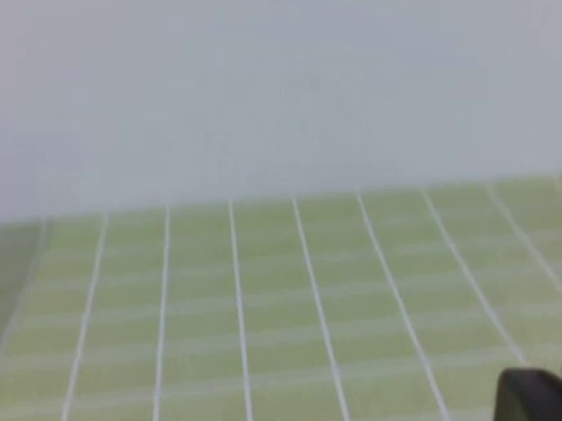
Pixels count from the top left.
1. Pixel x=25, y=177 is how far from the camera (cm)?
57.0 cm
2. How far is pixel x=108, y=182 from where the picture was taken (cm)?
57.9 cm
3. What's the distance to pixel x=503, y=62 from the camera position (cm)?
56.8 cm
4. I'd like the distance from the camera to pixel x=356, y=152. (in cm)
58.9 cm
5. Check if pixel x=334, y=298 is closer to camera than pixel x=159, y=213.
yes
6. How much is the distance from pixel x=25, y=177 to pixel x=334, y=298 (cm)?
24.4 cm
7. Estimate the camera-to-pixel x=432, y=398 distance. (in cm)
40.4 cm
